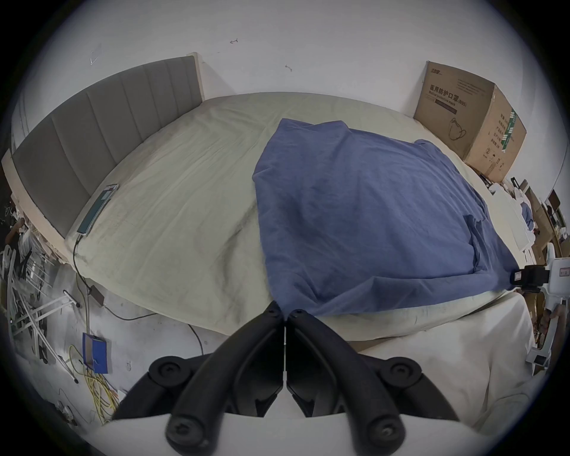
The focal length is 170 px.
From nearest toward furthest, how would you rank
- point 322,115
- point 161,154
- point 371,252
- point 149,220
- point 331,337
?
1. point 331,337
2. point 371,252
3. point 149,220
4. point 161,154
5. point 322,115

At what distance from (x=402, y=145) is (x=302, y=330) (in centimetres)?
56.4

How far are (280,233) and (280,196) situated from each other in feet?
0.214

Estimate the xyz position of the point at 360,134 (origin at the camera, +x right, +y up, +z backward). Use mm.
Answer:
(216, 272, -405)

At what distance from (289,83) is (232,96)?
37.0 cm

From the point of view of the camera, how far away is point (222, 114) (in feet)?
1.728

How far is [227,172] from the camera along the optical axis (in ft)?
0.939

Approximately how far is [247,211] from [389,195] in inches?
9.42

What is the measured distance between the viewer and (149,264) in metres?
0.173

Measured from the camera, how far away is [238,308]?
0.499 feet

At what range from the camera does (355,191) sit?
25.4cm

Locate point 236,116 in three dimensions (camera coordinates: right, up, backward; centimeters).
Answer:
(-17.3, 39.4, -49.5)

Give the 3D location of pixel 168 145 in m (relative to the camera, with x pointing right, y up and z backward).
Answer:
(-0.358, 0.255, -0.396)

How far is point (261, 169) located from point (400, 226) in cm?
24.6

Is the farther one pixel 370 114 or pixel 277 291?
pixel 370 114

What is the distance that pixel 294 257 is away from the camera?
174 mm

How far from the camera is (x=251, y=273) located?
174 millimetres

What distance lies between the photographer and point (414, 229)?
0.688 ft

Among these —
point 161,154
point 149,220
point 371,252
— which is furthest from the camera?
point 161,154

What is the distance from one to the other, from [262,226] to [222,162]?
19.3 centimetres

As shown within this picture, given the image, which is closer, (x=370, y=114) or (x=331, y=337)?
(x=331, y=337)

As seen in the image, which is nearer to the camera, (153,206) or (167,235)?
(167,235)

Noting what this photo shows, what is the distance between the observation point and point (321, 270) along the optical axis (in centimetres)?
17.0
